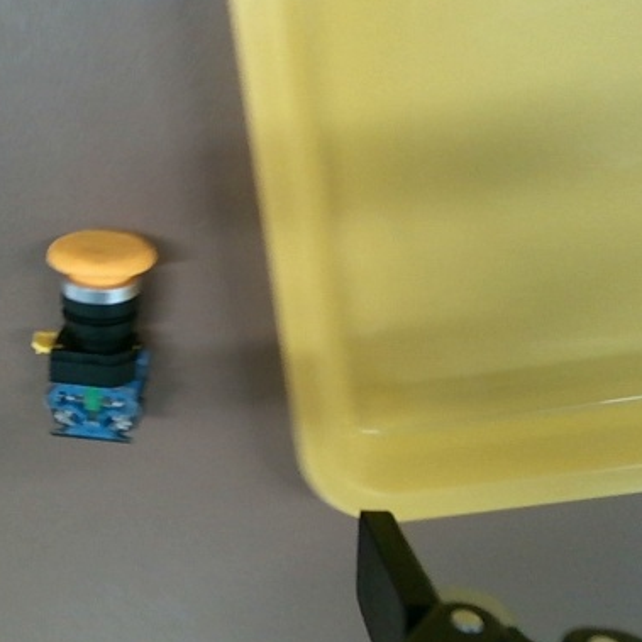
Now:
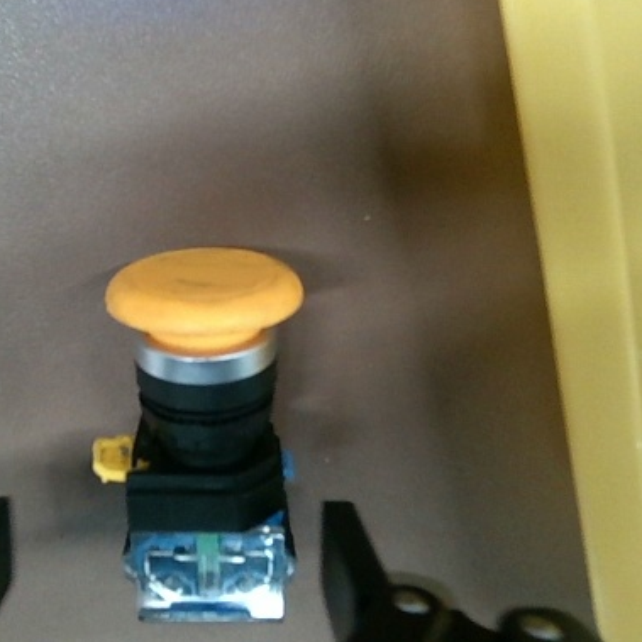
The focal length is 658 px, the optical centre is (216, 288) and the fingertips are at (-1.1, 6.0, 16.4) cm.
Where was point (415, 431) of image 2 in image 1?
[225, 349]
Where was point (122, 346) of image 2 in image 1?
[56, 280]
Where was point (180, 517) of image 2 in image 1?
[76, 375]
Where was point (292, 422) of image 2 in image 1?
[153, 336]
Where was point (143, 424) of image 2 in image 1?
[63, 325]
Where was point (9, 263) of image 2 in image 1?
out of view
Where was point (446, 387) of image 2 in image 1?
[241, 325]
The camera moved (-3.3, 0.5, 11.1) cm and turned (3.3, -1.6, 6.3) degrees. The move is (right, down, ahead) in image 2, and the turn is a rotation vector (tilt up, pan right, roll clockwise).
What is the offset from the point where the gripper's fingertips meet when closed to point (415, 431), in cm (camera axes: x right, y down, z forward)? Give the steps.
Same point in image 1: (225, 349)
Lens distortion: small
Without the rotation = (225, 349) rotated by (-3.3, 1.6, -6.3) degrees = (252, 385)
Shift in x = 252 − 415 = -163 px
Pixels from centre = 252 − 216 = 36 px
Depth = (focal length × move right − pixels from centre × move ahead) / shift = (658 × (-3.3) − 36 × 11.1) / (-163) = (-2171.4 − 399.6) / (-163) = -2571 / (-163) = 15.8 cm
Right of the camera = (x − centre x) × depth / focal length = (415 − 216) × 15.8 / 658 = 4.8 cm
Down from the camera = (y − centre y) × depth / focal length = (431 − 288) × 15.8 / 658 = 3.4 cm
Offset = (right, down, depth) − fingertips = (4.8, 3.4, 15.8) − (-1.1, 6.0, 16.4) = (5.9, -2.6, -0.6) cm
Would the fingertips close on that exact spot? no
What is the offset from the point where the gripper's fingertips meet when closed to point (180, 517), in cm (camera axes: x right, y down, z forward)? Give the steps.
Same point in image 1: (76, 375)
Lens distortion: small
Without the rotation = (76, 375) rotated by (-3.3, 1.6, -6.3) degrees = (106, 427)
Shift in y = 427 − 517 = -90 px
Pixels from centre = 427 − 288 = 139 px
Depth = (focal length × move down − pixels from centre × move ahead) / shift = (658 × 0.5 − 139 × 11.1) / (-90) = (329 − 1542.9) / (-90) = -1213.9 / (-90) = 13.5 cm
Right of the camera = (x − centre x) × depth / focal length = (180 − 216) × 13.5 / 658 = -0.7 cm
Down from the camera = (y − centre y) × depth / focal length = (517 − 288) × 13.5 / 658 = 4.7 cm
Offset = (right, down, depth) − fingertips = (-0.7, 4.7, 13.5) − (-1.1, 6.0, 16.4) = (0.4, -1.3, -2.9) cm
Would the fingertips close on that exact spot? maybe
